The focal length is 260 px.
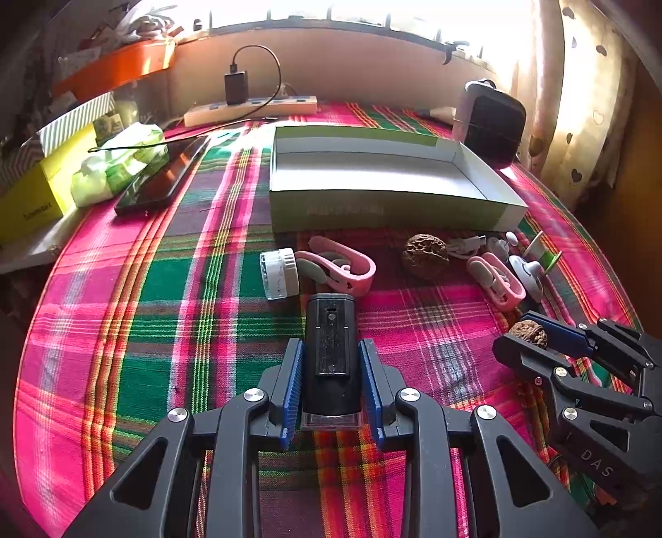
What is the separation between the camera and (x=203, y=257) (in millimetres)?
162

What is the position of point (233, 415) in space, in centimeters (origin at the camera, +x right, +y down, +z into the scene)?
(-3.0, 4.1, 6.7)

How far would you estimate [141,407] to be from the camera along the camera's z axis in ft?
0.31

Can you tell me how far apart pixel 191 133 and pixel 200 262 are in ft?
1.10

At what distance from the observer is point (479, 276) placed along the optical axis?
0.16m

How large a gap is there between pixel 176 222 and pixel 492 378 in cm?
26.1

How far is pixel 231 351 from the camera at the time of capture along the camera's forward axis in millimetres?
124

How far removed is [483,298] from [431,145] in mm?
219

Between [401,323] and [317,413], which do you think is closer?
[317,413]

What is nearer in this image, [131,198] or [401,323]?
[401,323]

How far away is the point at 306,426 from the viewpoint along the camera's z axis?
0.314ft

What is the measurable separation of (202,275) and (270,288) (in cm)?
5.8

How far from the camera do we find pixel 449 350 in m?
0.13

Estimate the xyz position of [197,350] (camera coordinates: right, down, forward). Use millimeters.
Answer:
(-72, 38, 122)

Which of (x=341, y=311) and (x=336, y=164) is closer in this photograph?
(x=341, y=311)

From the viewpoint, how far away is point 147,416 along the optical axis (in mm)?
93

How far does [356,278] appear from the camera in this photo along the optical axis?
0.14 m

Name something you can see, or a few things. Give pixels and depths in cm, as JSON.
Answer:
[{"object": "plaid cloth", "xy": [145, 311], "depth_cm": 13.2}, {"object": "white cap", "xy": [279, 273], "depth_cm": 13.1}]
